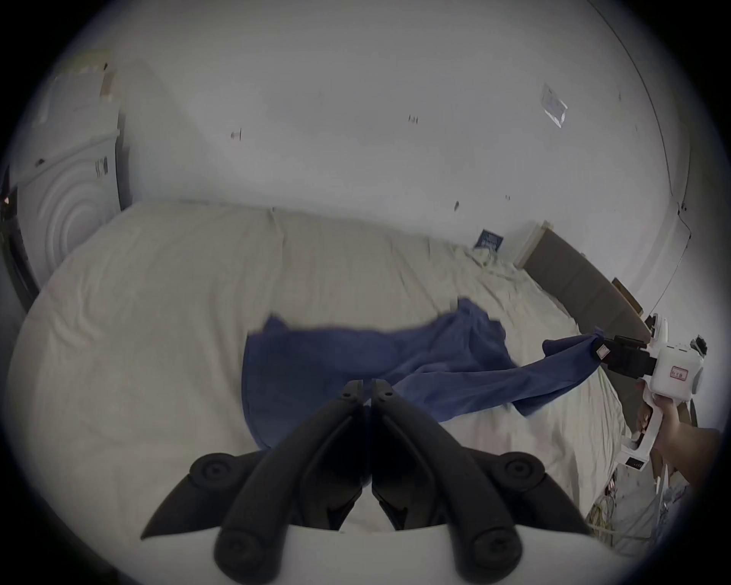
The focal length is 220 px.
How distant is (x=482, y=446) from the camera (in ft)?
0.871

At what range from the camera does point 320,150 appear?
69.1cm

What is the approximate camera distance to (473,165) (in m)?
0.778

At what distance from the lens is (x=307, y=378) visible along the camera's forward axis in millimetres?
283

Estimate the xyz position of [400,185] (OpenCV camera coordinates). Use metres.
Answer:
(0.145, -0.445, 0.819)

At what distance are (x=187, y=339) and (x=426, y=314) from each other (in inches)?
18.61

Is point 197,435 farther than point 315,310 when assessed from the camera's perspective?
No

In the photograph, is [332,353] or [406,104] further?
[406,104]

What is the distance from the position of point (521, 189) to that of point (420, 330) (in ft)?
3.348

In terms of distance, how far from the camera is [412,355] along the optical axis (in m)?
0.374

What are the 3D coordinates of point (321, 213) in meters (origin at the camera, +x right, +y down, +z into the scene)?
(-0.186, -0.333, 0.857)

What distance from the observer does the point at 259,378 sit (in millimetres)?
259

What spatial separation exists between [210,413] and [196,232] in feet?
1.670

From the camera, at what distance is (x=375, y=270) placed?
565mm

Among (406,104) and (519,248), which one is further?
(519,248)

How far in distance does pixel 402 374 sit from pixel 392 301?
0.628 ft

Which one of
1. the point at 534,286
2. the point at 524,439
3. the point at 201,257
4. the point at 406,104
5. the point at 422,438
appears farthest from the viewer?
the point at 534,286

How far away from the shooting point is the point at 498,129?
655 mm

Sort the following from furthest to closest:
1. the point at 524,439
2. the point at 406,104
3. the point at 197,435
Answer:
the point at 406,104 > the point at 524,439 > the point at 197,435

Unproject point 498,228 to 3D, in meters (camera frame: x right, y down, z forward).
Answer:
(0.722, -0.352, 1.000)

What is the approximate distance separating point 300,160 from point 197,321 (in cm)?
69.2

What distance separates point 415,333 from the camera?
42.0 centimetres

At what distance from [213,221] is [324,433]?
71.8cm
